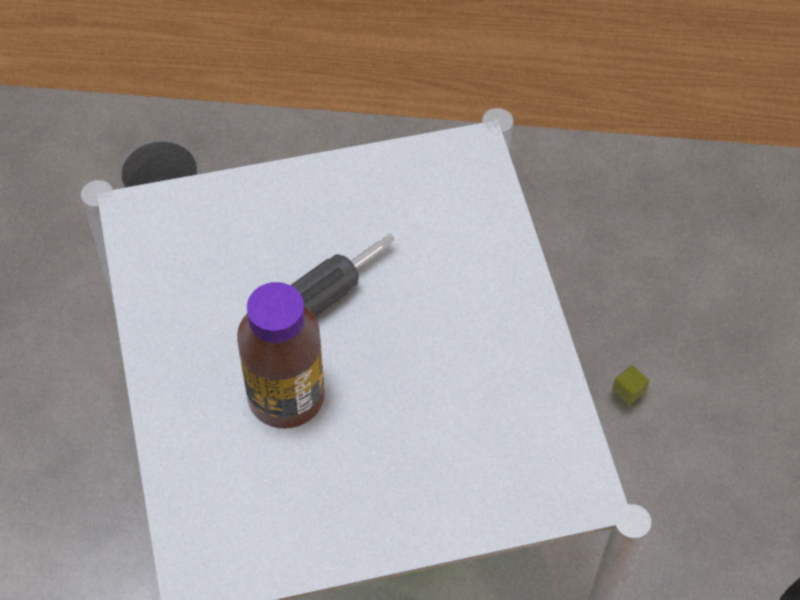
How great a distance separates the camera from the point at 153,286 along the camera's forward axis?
2.977 feet

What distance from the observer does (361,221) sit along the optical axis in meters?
0.933

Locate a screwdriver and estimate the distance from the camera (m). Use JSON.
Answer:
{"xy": [334, 277], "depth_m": 0.884}

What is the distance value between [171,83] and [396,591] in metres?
1.510

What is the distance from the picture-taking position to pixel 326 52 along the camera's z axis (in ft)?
8.137

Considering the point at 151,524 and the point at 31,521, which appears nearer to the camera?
the point at 151,524

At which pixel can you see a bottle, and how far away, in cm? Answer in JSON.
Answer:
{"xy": [281, 357], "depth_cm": 79.4}

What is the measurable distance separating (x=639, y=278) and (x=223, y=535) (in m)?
0.537

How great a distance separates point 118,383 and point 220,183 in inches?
11.84

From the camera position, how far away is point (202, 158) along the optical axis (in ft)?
4.283

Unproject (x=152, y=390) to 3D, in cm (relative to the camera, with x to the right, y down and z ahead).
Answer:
(-14.5, 5.3, 87.0)

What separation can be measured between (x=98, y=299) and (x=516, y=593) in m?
0.421

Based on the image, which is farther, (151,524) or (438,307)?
(438,307)

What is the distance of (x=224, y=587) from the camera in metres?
0.808

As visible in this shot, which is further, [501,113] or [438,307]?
[501,113]

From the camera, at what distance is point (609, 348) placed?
3.969 feet

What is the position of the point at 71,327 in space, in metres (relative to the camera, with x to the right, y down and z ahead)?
(-0.268, 0.022, 1.216)

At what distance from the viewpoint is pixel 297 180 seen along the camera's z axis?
949 millimetres

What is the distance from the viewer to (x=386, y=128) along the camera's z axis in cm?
132.4
